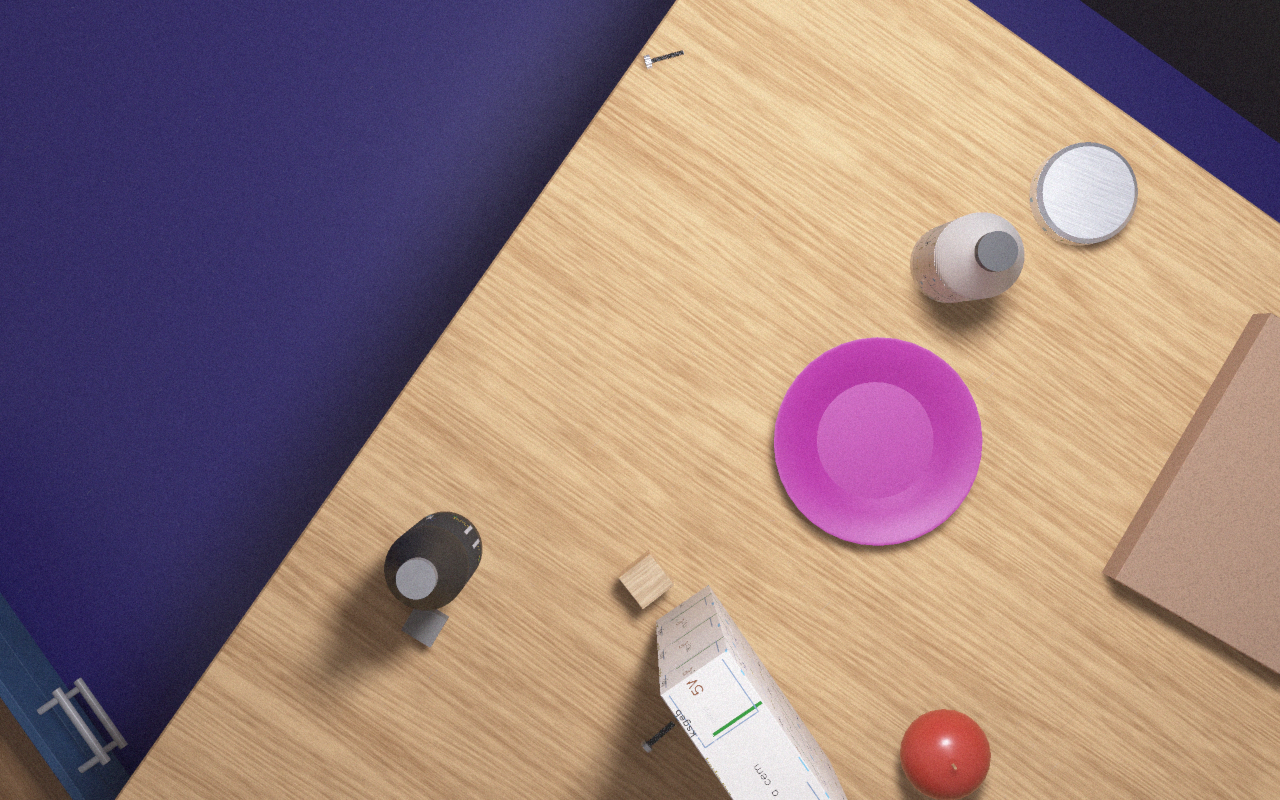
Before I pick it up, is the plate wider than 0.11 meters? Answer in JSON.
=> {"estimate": true}
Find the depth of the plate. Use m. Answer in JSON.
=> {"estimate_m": 1.42}
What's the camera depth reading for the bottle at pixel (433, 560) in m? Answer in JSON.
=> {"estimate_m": 1.26}
